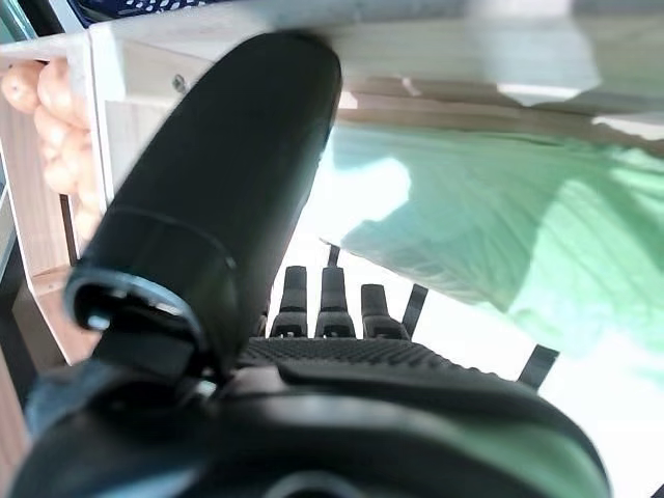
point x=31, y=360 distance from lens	42cm
